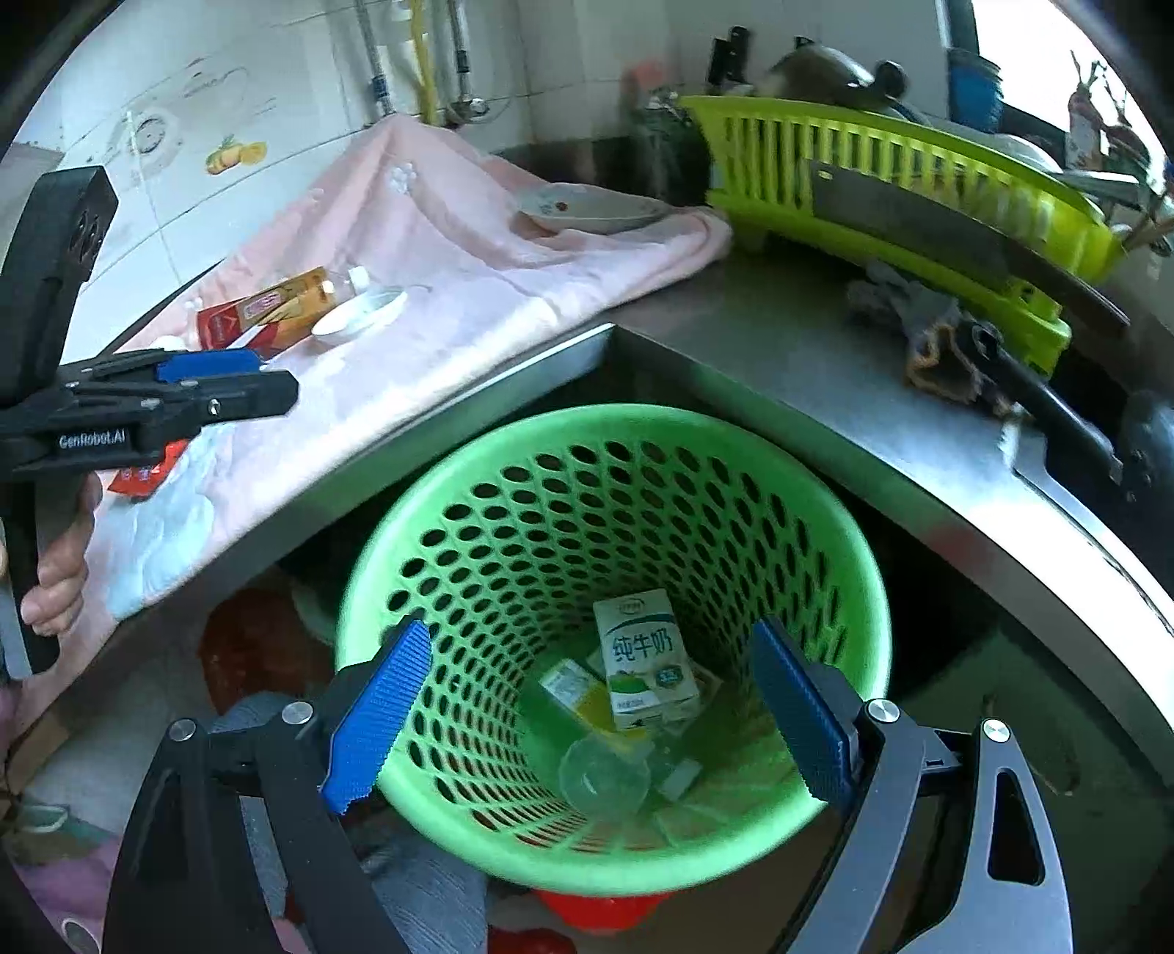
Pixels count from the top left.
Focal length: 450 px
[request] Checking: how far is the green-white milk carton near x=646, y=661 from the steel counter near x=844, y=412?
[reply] 22.6 cm
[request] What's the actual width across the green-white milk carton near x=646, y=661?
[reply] 6.6 cm
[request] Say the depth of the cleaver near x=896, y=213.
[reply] 24.1 cm
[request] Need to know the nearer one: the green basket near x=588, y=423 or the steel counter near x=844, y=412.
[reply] the steel counter
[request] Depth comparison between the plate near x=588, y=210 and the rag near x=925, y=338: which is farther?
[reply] the plate
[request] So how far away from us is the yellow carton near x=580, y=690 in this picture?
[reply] 35.2 cm
